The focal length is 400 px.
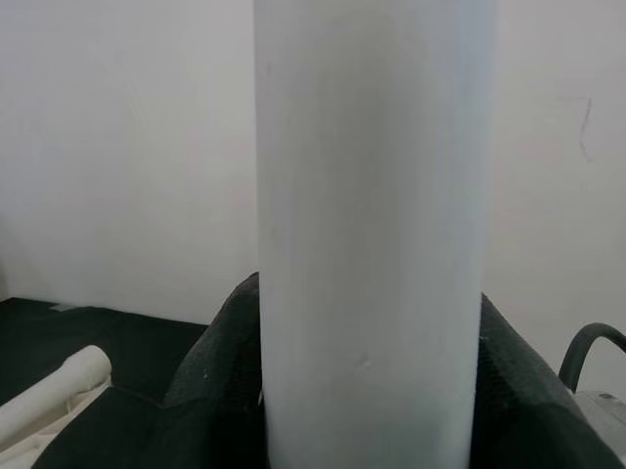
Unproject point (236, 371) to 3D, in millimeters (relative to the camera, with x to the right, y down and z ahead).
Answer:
(-13, 22, 64)

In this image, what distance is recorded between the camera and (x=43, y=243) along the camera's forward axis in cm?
78.8

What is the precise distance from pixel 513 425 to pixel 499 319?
0.072ft

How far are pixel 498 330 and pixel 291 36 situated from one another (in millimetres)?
63

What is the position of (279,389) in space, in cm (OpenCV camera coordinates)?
(-0.6, 2.4, 6.2)

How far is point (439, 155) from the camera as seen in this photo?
58 mm

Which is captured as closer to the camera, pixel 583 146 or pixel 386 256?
pixel 386 256

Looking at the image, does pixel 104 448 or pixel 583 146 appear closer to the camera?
pixel 104 448

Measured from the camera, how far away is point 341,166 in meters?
0.058

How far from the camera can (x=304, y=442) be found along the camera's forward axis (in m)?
0.060

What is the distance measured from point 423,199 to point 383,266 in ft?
0.037

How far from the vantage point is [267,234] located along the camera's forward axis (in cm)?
6.3

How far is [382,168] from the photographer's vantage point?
0.188 ft

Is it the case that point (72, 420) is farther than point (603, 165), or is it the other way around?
point (603, 165)

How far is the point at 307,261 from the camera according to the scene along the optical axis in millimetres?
58

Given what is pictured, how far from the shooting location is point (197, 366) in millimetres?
65

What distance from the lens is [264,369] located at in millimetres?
65

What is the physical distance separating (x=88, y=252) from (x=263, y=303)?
84.4 cm

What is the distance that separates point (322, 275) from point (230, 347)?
2.3 centimetres

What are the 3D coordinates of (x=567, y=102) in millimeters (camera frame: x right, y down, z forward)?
(314, -171, 492)

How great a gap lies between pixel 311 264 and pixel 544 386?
0.042 m
